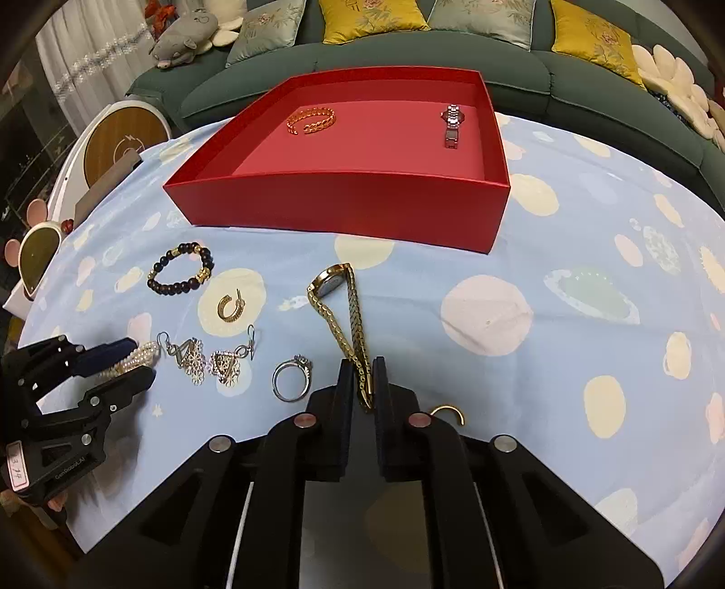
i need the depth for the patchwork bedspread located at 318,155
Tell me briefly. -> I can't see the patchwork bedspread here.
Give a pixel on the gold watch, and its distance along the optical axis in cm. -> 345,313, 14.4 centimeters
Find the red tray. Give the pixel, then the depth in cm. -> 345,204, 14.7 centimeters
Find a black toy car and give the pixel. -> This image doesn't seem to have a black toy car in it.
